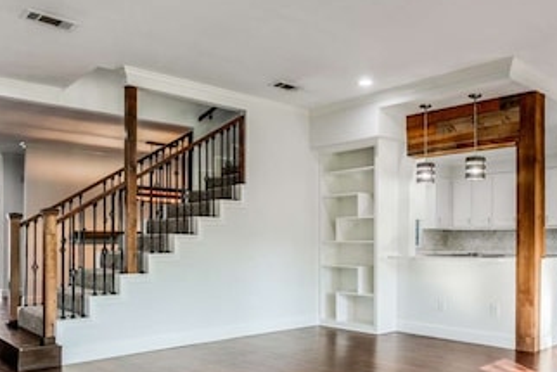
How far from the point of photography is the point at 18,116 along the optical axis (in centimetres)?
772

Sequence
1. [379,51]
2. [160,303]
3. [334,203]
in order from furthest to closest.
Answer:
[334,203] > [160,303] > [379,51]

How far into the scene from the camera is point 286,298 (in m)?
6.87

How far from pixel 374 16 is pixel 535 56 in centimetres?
167

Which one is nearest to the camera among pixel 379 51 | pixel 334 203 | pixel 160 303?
pixel 379 51

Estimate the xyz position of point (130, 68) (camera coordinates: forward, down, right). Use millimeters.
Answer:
(5641, -1109, -1381)

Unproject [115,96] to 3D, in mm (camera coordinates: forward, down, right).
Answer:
(7005, -1046, -1903)

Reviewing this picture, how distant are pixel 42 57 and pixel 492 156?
22.6 feet

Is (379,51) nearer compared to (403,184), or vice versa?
(379,51)

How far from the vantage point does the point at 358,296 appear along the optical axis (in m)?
6.80

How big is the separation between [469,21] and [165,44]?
2542 mm

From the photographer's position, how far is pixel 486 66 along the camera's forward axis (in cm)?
490

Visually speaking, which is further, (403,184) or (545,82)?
(403,184)

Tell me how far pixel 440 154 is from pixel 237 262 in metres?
2.72

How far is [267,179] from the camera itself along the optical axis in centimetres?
684

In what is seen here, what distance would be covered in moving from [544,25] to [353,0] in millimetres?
1490

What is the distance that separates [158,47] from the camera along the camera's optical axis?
199 inches

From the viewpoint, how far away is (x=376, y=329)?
6.37 meters

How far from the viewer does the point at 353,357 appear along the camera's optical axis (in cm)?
512

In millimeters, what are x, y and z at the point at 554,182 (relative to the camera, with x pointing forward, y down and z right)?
(8765, -73, 4731)

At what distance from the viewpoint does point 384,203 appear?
6529 millimetres

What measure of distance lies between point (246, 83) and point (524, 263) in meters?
3.51
